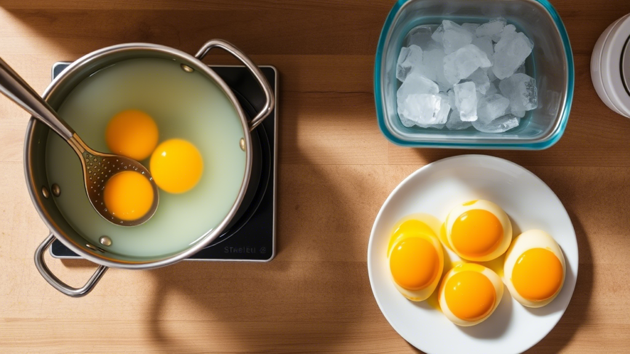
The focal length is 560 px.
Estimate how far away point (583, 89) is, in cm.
55.6
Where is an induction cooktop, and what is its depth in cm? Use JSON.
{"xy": [259, 201], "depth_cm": 54.9}
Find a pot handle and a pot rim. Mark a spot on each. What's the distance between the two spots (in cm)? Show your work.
Pot handle: pixel (251, 69), depth ~ 45.5 cm
Pot rim: pixel (59, 84), depth ~ 46.8 cm
Difference across the image ~ 16.0 cm
Depth difference = 46.8 - 45.5 = 1.3 cm
Distance = sqrt(difference across the image**2 + depth difference**2) = sqrt(16.0**2 + 1.3**2) = 16.1 cm
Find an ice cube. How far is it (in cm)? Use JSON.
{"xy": [464, 63], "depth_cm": 49.9}
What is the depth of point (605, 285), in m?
0.558
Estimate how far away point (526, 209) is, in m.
0.545
